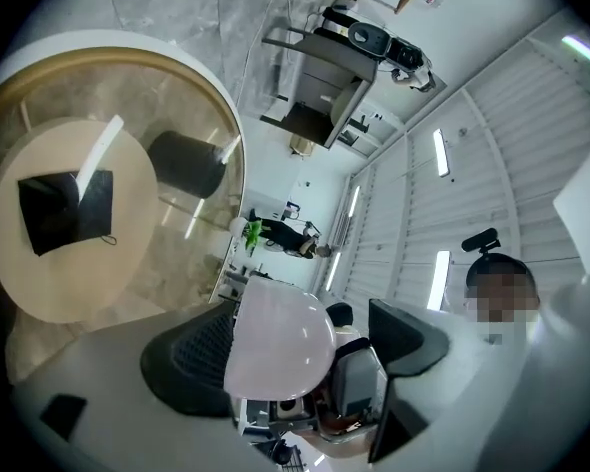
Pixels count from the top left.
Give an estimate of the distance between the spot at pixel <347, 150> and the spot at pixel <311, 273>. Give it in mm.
I get 4714 mm.
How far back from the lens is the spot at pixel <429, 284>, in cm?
Around 177.3 cm.
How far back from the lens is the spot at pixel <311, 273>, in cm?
The spot at pixel <311, 273> sits about 538.0 cm away.
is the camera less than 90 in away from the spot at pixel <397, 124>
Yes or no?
No.
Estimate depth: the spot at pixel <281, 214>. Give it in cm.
Roughly 259.1 cm from the viewpoint.
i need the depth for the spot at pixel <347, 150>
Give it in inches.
Roughly 190.2 in.
